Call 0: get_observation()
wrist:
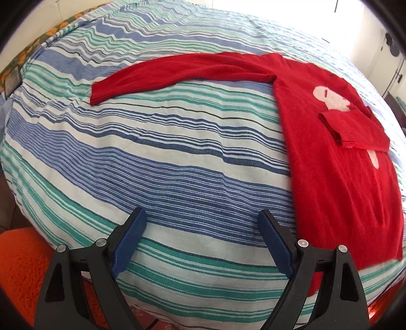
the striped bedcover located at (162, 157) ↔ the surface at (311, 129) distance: 7.1 inches
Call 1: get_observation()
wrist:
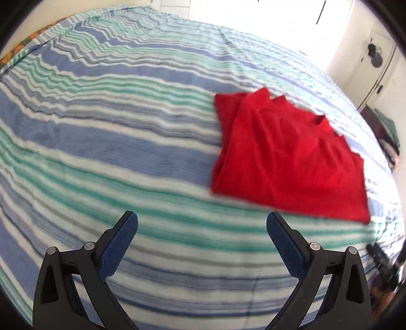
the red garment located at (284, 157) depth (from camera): 7.7 inches
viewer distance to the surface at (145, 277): 4.0 inches
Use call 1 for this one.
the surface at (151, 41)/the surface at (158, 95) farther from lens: the surface at (151, 41)
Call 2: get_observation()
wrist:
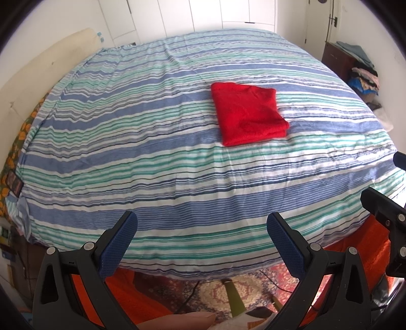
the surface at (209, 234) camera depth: 10.6 inches
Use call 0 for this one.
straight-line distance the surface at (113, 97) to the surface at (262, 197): 9.1 inches
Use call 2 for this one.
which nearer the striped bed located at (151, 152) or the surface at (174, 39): the striped bed located at (151, 152)
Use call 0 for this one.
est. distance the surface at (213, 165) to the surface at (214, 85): 5.2 inches
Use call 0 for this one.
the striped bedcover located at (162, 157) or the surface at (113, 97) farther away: the surface at (113, 97)
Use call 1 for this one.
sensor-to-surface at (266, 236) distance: 5.5 inches
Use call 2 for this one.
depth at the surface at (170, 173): 13.8 inches
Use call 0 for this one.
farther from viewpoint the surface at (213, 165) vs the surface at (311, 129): the surface at (311, 129)
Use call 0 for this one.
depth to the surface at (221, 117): 6.5 inches
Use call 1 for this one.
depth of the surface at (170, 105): 8.8 inches
